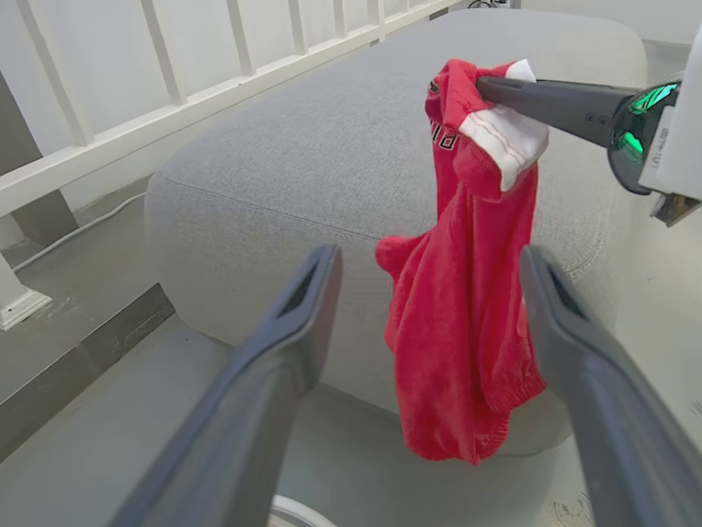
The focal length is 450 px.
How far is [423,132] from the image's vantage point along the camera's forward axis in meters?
0.486

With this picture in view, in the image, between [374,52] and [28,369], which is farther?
[374,52]

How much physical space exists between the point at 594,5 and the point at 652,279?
76.21 inches

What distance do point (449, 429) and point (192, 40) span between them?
1050 millimetres

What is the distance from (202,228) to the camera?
1.617 ft

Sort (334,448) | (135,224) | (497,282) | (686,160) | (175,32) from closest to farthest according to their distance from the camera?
(686,160) < (497,282) < (334,448) < (135,224) < (175,32)

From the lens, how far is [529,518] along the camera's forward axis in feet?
1.640

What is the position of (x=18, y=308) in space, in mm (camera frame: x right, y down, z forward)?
(-475, 64, 707)

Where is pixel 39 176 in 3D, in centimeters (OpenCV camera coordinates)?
(-43.9, -12.5, 68.2)

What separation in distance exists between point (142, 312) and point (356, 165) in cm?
46.1

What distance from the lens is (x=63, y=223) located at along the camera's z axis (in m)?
0.906

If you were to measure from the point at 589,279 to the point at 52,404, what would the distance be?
68.3cm

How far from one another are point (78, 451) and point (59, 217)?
1.548ft

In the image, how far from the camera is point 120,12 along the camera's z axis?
92.0cm

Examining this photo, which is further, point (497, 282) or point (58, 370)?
point (58, 370)

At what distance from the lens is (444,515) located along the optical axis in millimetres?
515

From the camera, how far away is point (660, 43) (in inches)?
75.21

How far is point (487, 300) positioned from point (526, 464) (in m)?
0.390

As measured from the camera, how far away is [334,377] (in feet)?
1.670

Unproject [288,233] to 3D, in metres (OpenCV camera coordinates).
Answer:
(-0.059, -0.030, 0.443)

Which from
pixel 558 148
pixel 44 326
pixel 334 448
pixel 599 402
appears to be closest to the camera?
pixel 599 402

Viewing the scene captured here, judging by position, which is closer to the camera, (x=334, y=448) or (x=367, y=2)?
(x=334, y=448)

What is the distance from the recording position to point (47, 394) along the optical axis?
64.2 cm
